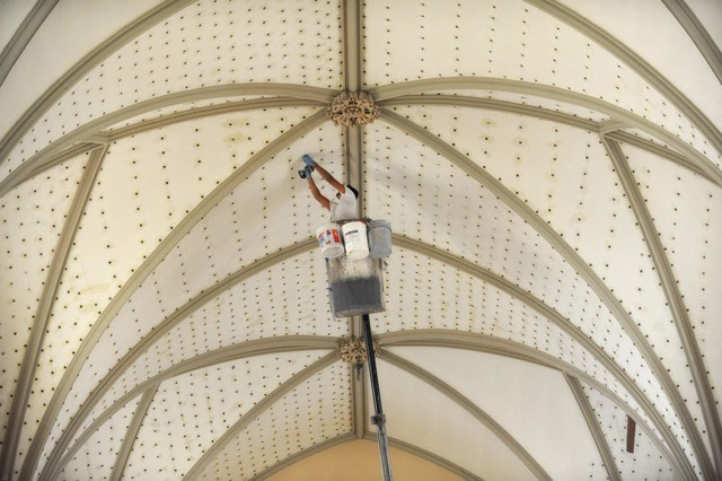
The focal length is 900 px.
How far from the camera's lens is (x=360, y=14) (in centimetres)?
1008

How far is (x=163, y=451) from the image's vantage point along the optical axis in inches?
575

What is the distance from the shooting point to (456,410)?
615 inches

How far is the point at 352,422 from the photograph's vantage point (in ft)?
55.7

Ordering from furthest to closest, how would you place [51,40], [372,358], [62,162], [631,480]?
[631,480] → [62,162] → [51,40] → [372,358]

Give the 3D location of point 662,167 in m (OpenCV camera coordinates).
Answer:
(3.49, -0.84, 10.37)

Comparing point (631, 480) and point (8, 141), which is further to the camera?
point (631, 480)

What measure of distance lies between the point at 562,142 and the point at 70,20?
584 centimetres

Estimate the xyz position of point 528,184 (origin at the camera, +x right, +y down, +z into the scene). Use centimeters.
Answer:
(214, -71, 1146)

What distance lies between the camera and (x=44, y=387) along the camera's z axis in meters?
10.9

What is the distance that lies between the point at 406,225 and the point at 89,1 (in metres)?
5.90

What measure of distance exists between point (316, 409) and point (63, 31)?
9.62m

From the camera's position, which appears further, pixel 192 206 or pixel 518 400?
pixel 518 400

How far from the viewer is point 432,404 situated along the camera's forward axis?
15.8 metres

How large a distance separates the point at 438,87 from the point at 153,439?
24.7 feet

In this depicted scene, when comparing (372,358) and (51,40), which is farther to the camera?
(51,40)

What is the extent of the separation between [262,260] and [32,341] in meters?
3.42

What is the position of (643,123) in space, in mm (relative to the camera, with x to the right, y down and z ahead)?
(2871, -1186, 9109)

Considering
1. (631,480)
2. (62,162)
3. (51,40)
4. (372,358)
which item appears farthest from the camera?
(631,480)

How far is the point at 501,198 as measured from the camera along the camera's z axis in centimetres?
1165

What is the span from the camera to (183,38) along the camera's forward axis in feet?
31.1

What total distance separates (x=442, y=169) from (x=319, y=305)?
358cm

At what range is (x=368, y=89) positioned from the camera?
1109cm
